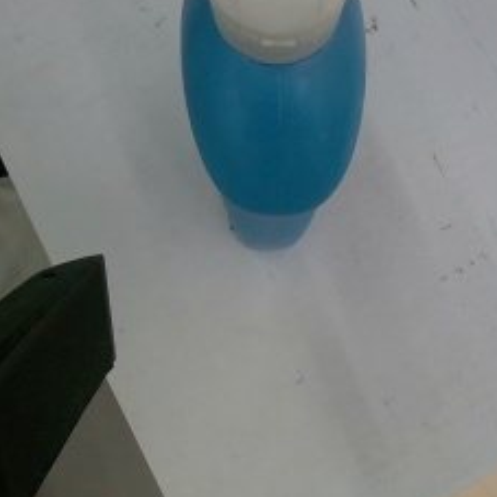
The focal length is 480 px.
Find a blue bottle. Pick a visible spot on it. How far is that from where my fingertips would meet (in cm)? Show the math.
Where the fingertips would meet: pixel (321, 274), depth ≈ 11.2 cm
Blue bottle: pixel (272, 88), depth ≈ 12.0 cm
Forward = object depth - fingertip depth = 12.0 - 11.2 = 0.8 cm
Right of the fingertips ≈ -1.2 cm
Down from the fingertips ≈ -4.6 cm
Distance = sqrt(forward^2 + right^2 + down^2) = sqrt(0.8^2 + (-1.2)^2 + (-4.6)^2) = 4.8 cm
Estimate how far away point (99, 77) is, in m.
0.292
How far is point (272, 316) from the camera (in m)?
0.284
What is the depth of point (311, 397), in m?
0.281
